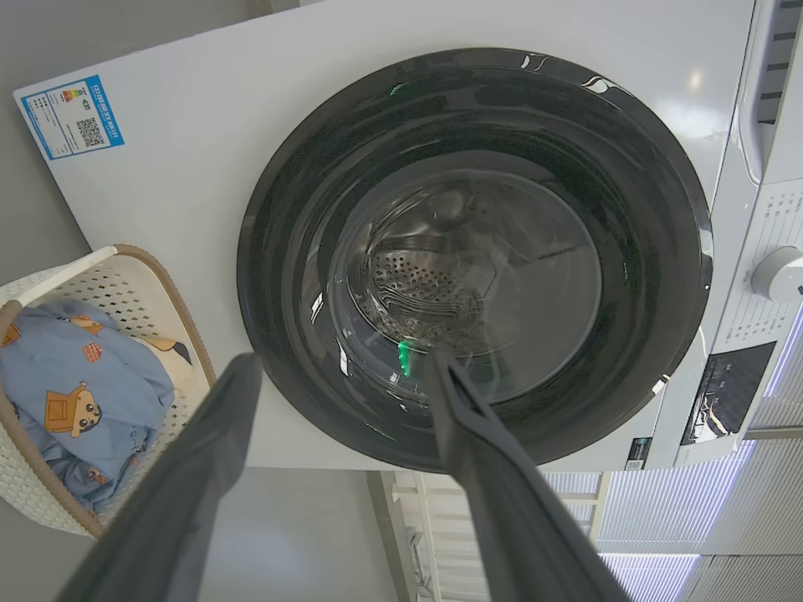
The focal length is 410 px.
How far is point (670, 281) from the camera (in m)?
0.355
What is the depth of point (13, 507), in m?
0.389
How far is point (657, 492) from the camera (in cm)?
165.7
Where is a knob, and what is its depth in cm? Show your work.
Pixel: (782, 275)
Edges: (770, 300), (798, 249)
Apparent size = √((798 - 770)² + (300 - 249)²) = 58 px
Actual size ≈ 5.3 cm
Distance from the camera = focal length · actual size / apparent size = 410 · 5.3 / 58 = 37.5 cm
